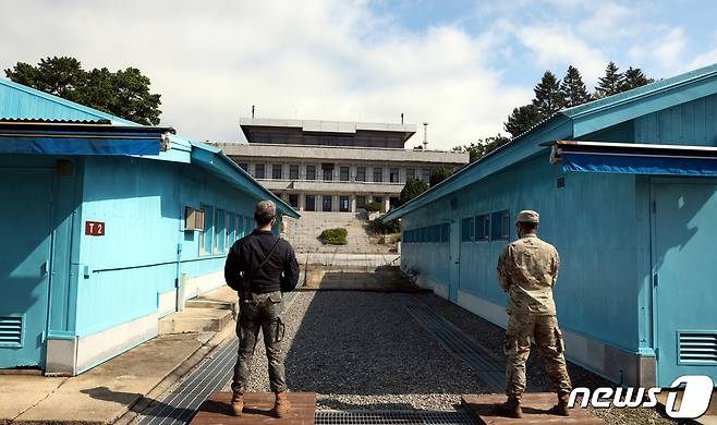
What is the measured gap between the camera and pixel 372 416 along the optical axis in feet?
15.1

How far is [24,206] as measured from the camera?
5.68m

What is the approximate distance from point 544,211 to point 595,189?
5.02 ft

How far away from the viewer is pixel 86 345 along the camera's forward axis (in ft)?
19.0

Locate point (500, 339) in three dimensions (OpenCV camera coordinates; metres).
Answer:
(2.44, 2.18, 8.46)

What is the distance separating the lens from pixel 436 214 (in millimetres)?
15977

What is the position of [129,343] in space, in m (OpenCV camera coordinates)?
(-3.23, 1.85, 6.94)

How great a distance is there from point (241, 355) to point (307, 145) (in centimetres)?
5645

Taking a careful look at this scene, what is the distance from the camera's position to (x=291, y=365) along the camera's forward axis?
21.9ft

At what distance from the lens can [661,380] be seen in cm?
531

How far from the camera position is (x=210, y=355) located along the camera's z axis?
23.4 feet

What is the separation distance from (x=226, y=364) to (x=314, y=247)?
2969 cm

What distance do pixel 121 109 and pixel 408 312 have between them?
101 ft

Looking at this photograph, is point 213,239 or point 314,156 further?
point 314,156

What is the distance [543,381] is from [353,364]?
242cm

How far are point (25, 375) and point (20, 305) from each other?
0.78 m

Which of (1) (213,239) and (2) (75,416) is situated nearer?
(2) (75,416)

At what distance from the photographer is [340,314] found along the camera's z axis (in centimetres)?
1133

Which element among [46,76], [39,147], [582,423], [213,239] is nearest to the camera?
[582,423]

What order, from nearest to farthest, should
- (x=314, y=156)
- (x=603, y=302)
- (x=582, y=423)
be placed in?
(x=582, y=423)
(x=603, y=302)
(x=314, y=156)

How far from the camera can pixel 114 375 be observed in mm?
5613

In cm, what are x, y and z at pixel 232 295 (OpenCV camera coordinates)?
(-339, 225, 1328)
